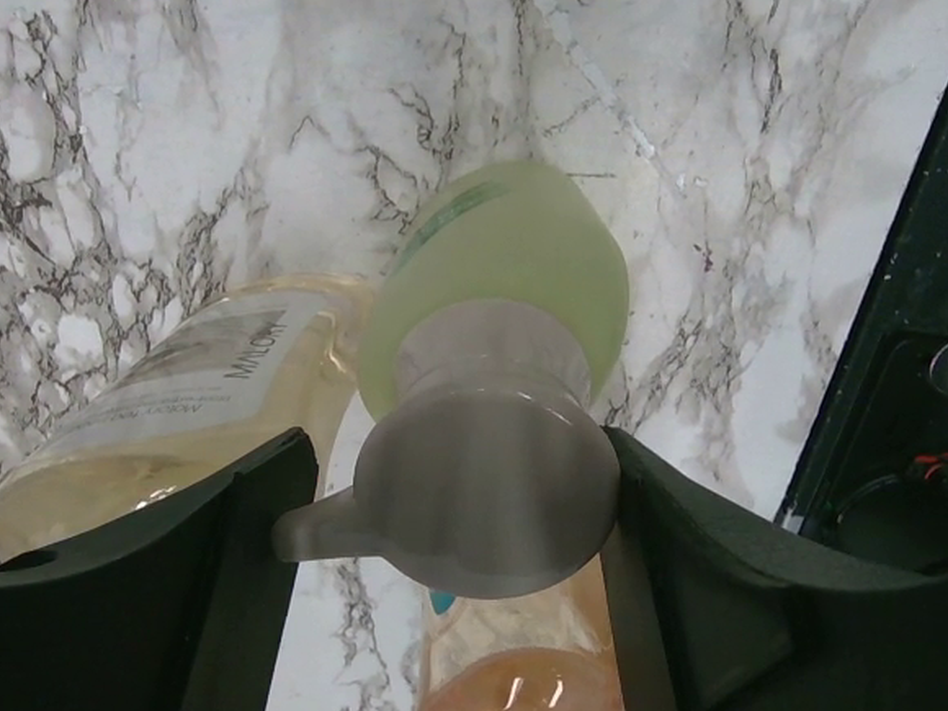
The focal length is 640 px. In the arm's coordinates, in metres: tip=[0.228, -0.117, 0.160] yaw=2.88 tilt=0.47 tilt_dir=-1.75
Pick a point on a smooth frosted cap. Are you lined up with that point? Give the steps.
Smooth frosted cap: at (486, 486)
Spot straight below the gripper: (452, 442)
Offset right in the image ≈ 0.009 m
Offset up in the image ≈ 0.010 m (as if seen from straight overhead; perspective puts the point's pixel below the landing spot)
Image right, in the arm's axes = (cos(yaw), sin(yaw)) = (cos(2.88), sin(2.88)) = (-0.966, 0.259)
Image up, in the arm's axes = (-sin(yaw), cos(yaw)) = (-0.259, -0.966)
Move = offset right · image right + offset up · image up = 0.009 · (-0.966, 0.259) + 0.010 · (-0.259, -0.966) = (-0.011, -0.007) m
Goal = tip + move = (0.228, -0.117) + (-0.011, -0.007) = (0.217, -0.124) m
Distance to move = √((-0.011)² + (-0.007)²) = 0.013 m
Lined up (within 0.02 m)? 0.013 < 0.02, so yes
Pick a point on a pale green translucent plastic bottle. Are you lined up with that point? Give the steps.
Pale green translucent plastic bottle: at (518, 263)
Spot straight below the gripper: (452, 442)
Offset right in the image ≈ 0.016 m
Offset up in the image ≈ 0.032 m
Image right, in the arm's axes = (cos(yaw), sin(yaw)) = (cos(2.88), sin(2.88)) = (-0.966, 0.259)
Image up, in the arm's axes = (-sin(yaw), cos(yaw)) = (-0.259, -0.966)
Move = offset right · image right + offset up · image up = 0.016 · (-0.966, 0.259) + 0.032 · (-0.259, -0.966) = (-0.024, -0.027) m
Goal = tip + move = (0.228, -0.117) + (-0.024, -0.027) = (0.204, -0.144) m
Distance to move = √((-0.024)² + (-0.027)²) = 0.036 m
Lined up (within 0.02 m)? 0.036 ≥ 0.02, so no
